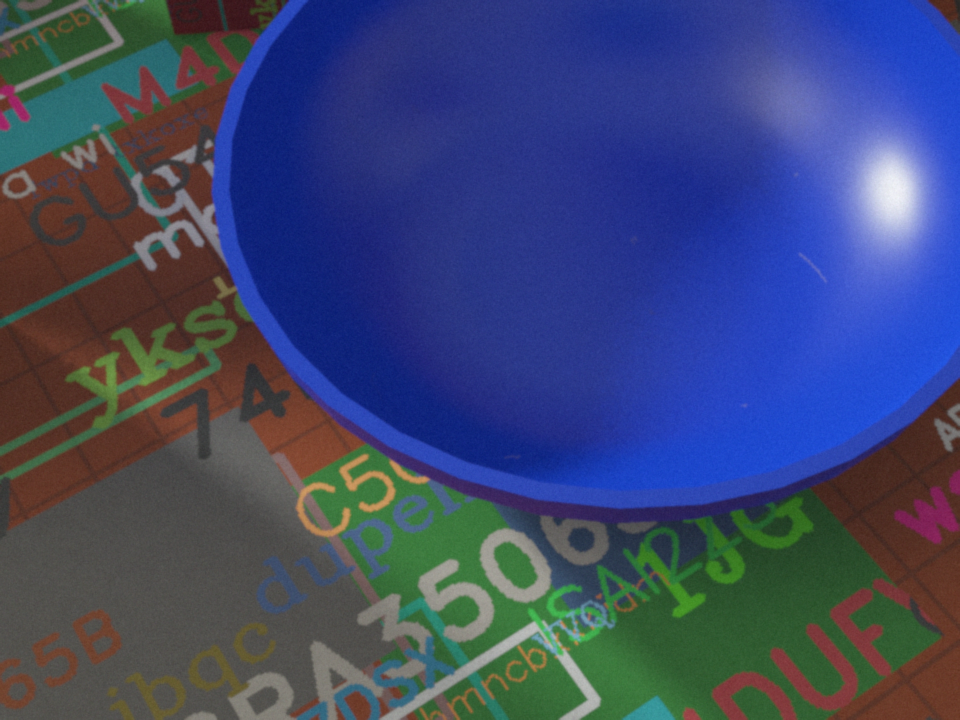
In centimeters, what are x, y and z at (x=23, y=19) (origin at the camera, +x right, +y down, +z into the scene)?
(-10.6, -7.9, 33.0)

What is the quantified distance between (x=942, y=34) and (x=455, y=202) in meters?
0.100

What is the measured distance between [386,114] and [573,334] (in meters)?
0.062

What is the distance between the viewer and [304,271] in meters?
0.268

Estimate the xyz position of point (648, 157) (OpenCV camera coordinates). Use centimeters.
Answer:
(3.6, -4.3, 30.0)

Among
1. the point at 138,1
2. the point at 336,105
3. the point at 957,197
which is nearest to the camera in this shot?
the point at 957,197

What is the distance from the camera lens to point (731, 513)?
26.0 cm

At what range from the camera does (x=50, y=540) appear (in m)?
0.258

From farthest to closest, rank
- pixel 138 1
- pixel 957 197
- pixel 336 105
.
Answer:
pixel 138 1, pixel 336 105, pixel 957 197

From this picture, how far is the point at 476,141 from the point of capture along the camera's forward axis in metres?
0.302

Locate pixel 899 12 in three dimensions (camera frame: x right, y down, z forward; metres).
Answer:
(0.082, -0.068, 0.277)

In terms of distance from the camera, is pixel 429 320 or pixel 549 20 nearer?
pixel 429 320

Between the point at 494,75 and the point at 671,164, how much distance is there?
0.042m

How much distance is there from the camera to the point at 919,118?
0.277 m

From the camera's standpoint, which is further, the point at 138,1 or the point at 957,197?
the point at 138,1

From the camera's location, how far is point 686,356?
0.896ft

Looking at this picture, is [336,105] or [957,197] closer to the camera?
[957,197]

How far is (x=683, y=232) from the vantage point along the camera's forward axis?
28.9cm

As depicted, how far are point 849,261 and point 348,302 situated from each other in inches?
3.87

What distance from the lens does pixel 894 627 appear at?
24.7 centimetres

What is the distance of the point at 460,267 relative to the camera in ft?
0.936

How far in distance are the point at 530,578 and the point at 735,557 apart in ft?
0.122

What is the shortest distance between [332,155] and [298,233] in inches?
0.87
